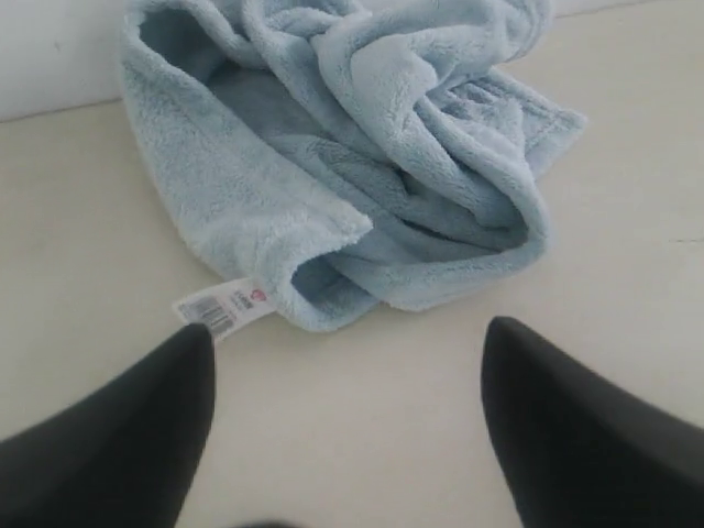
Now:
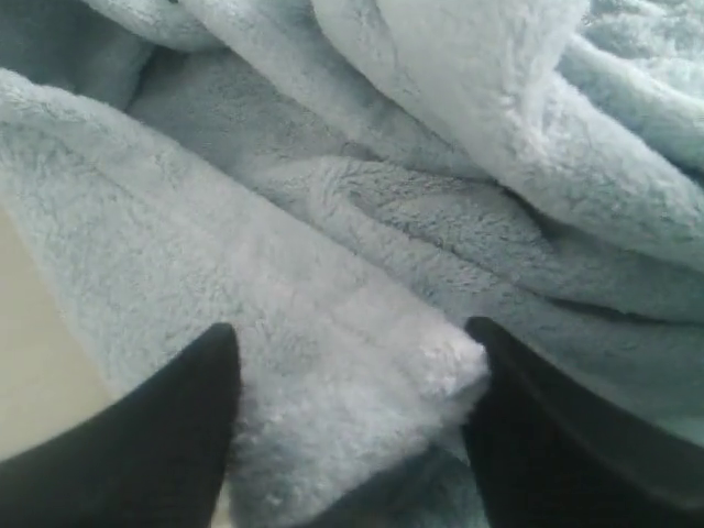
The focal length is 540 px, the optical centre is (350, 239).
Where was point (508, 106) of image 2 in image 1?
[390, 116]
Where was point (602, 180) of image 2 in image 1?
[420, 154]
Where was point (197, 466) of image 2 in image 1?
on the gripper
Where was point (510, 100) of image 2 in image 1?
[391, 115]
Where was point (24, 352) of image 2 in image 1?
[128, 206]
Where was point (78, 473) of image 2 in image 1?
on the gripper
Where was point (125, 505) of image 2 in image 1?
on the gripper
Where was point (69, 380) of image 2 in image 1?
[155, 223]
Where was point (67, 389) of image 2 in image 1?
[153, 227]
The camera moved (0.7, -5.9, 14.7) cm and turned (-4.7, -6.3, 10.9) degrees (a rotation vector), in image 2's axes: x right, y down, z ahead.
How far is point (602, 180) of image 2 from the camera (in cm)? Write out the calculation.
In image 1: (420, 154)
Lens distortion: small
With the camera's turn undone = (420, 154) rotated by (4.7, 6.3, -10.9) degrees = (460, 88)
Parallax in x = 460 − 602 = -142 px
Pixels from centre = 460 − 350 = 110 px
Depth = (focal length × move right − pixels from centre × move ahead) / parallax = (540 × 0.7 − 110 × 14.7) / (-142) = (378 − 1617) / (-142) = -1239 / (-142) = 8.7 cm
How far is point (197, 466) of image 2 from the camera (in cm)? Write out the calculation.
In image 1: it moves with the camera, so can't triangulate
Depth ≈ 7.1 cm
